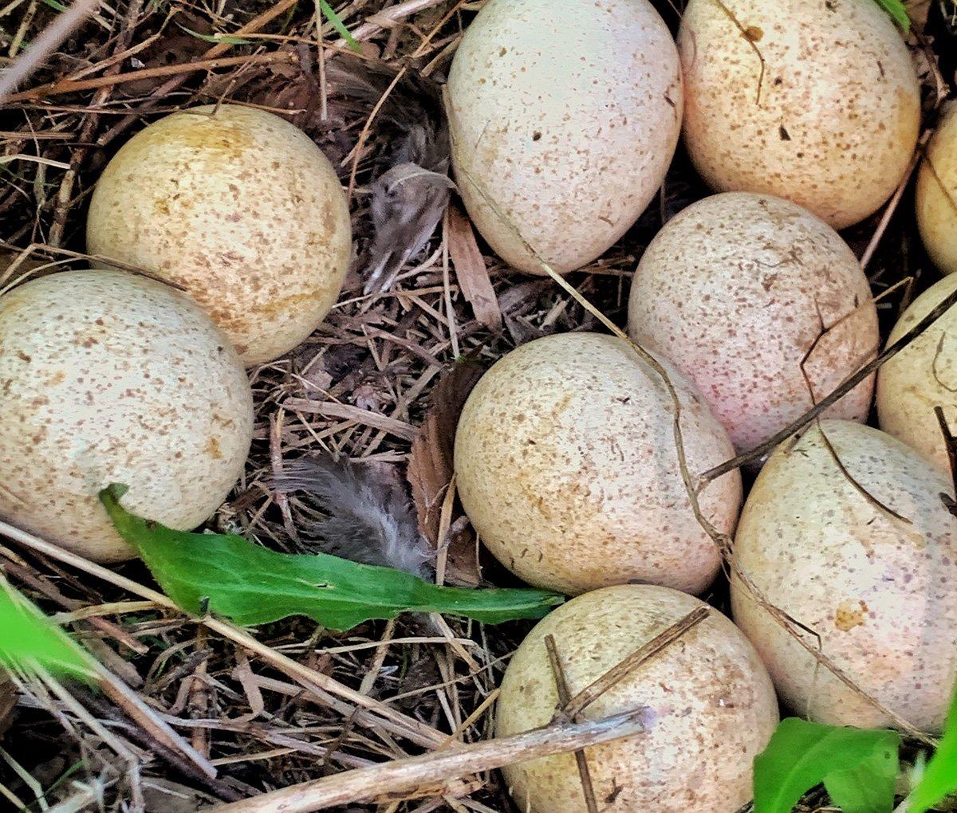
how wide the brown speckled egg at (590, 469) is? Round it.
approximately 5cm

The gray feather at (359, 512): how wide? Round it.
approximately 2cm

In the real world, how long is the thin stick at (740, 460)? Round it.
approximately 14cm

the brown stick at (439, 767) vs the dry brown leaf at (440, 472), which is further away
the dry brown leaf

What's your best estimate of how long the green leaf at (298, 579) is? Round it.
approximately 8cm

